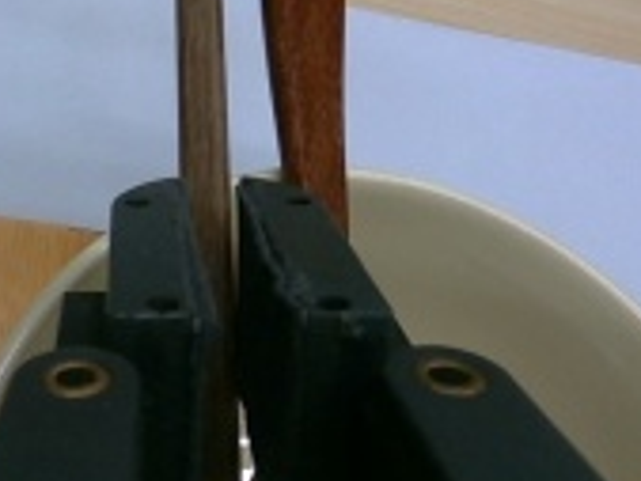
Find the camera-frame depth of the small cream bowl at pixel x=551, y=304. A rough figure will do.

15cm.

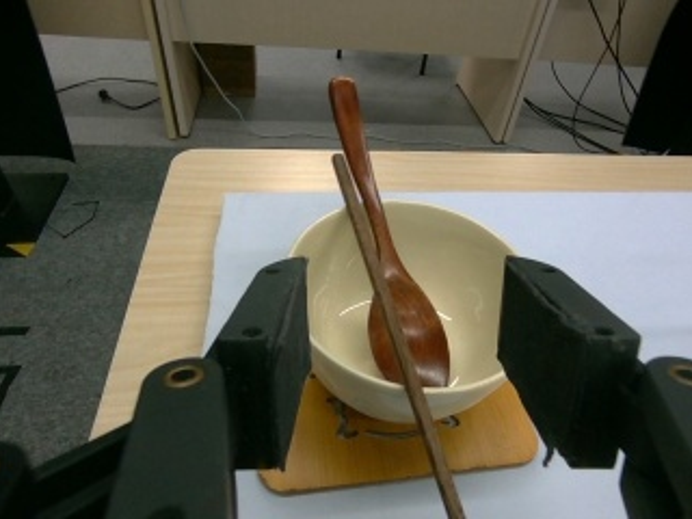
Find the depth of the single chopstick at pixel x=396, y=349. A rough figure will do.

18cm.

